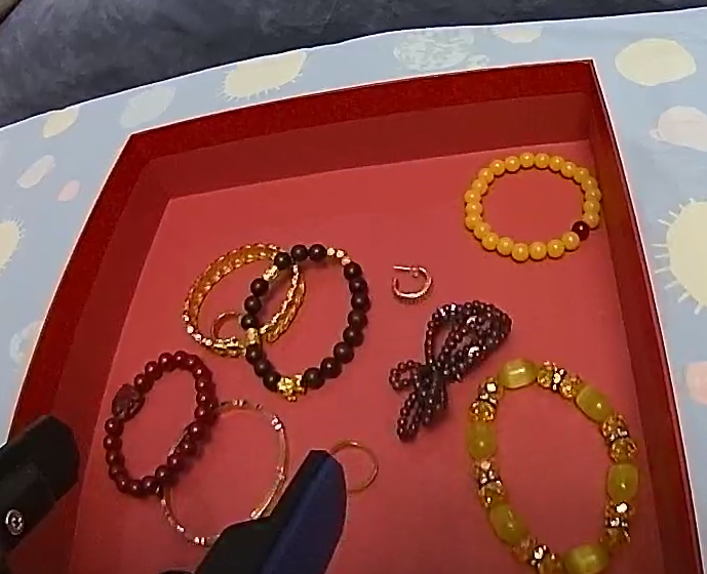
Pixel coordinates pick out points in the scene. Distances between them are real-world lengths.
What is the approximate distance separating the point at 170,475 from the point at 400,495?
95 mm

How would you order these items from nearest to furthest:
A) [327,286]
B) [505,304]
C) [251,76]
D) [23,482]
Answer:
[23,482], [505,304], [327,286], [251,76]

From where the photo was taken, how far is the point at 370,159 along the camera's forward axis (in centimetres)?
32.0

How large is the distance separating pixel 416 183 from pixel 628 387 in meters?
0.146

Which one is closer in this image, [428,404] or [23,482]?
[23,482]

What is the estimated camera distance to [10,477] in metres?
0.121

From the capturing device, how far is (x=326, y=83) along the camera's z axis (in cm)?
38.9

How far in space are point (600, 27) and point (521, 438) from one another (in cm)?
27.5

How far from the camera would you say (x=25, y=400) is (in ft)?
0.773

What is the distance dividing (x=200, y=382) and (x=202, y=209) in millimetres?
114

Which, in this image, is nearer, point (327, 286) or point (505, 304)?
point (505, 304)

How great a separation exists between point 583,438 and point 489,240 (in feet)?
0.319

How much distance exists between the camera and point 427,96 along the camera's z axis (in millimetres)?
287

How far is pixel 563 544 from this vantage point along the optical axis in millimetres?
185

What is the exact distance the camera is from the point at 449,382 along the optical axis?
0.234m

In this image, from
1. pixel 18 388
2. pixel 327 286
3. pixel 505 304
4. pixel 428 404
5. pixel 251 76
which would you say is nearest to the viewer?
pixel 428 404

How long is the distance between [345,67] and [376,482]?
0.899ft

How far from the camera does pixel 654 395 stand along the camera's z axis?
0.573ft

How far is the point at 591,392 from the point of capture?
20.7 cm

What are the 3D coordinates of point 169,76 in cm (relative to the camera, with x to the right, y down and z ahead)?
(-28.6, -30.3, 88.3)

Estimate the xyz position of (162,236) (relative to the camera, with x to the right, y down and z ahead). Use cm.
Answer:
(-10.7, -2.7, 34.1)

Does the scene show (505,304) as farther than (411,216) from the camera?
No

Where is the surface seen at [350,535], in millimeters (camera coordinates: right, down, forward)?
(-4, 86, 211)
